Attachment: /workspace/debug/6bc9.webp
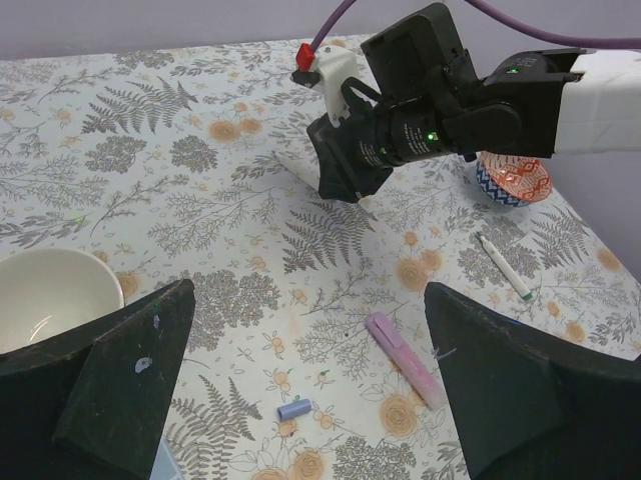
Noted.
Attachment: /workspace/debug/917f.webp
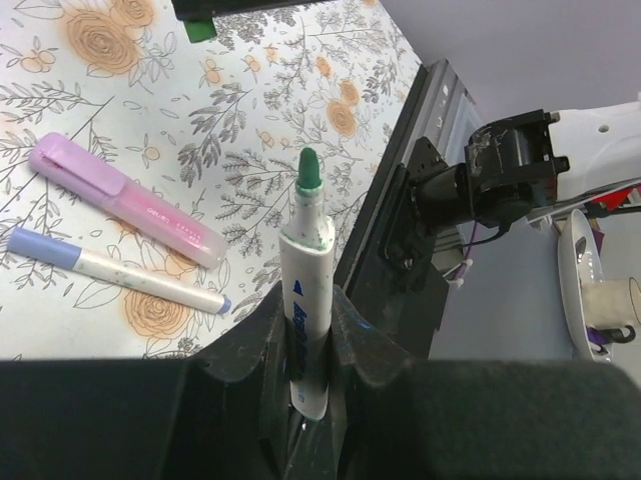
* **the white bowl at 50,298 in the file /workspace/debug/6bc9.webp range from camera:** 32.7 cm
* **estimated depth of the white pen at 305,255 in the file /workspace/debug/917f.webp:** 8.6 cm
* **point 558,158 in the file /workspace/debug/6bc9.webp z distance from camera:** 70.4 cm
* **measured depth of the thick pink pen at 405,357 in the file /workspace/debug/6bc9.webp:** 42.1 cm
